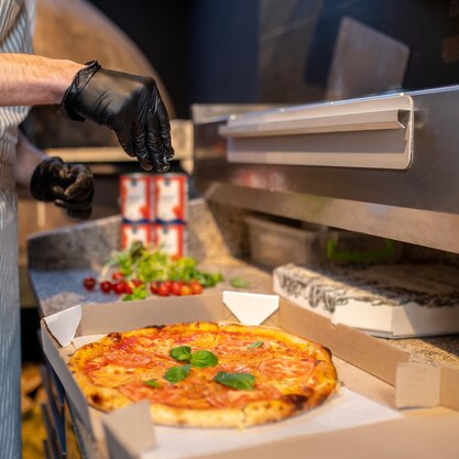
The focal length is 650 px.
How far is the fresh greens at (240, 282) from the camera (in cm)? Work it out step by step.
Opposite edges: (229, 281), (249, 283)
Physical span ~ 5.9 cm
Apparent span = sqrt((249 - 229)**2 + (283 - 281)**2) = 20 px
Distance = focal length * physical span / apparent span = 650 * 5.9 / 20 = 191.8 cm
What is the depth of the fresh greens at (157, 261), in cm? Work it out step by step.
Opposite edges: (113, 255), (217, 284)
Physical span ~ 35.0 cm
Apparent span = sqrt((217 - 113)**2 + (284 - 255)**2) = 108 px
Distance = focal length * physical span / apparent span = 650 * 35.0 / 108 = 210.6 cm
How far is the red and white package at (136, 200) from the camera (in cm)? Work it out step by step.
Opposite edges: (136, 172), (136, 222)
Physical span ~ 18.1 cm
Apparent span = 222 - 172 = 50 px
Distance = focal length * physical span / apparent span = 650 * 18.1 / 50 = 235.3 cm
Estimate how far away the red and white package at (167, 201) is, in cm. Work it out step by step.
Opposite edges: (169, 172), (169, 223)
Physical span ~ 18.0 cm
Apparent span = 223 - 172 = 51 px
Distance = focal length * physical span / apparent span = 650 * 18.0 / 51 = 229.4 cm
